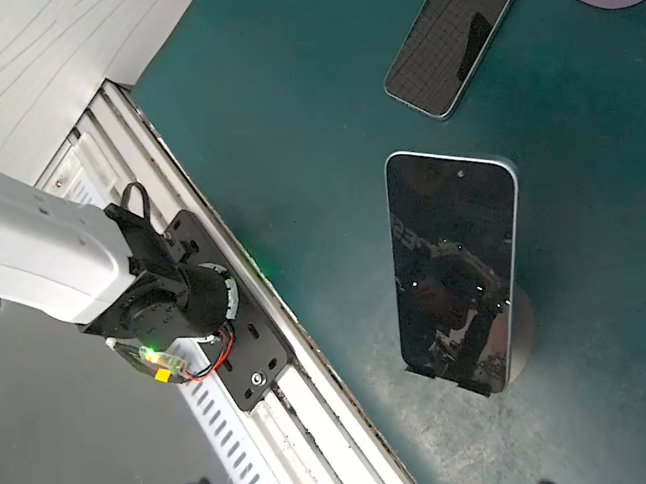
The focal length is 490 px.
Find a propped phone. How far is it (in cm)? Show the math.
Location: (452, 271)
Edges: (394, 273), (514, 274)
Span in the image = √((514 - 394)² + (274 - 273)²) = 120 px
Real span ≈ 6.9 cm
Depth = focal length × real span / span in the image = 490 × 6.9 / 120 = 28.2 cm
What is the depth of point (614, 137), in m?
0.358
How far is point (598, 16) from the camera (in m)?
0.377
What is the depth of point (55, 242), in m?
0.284
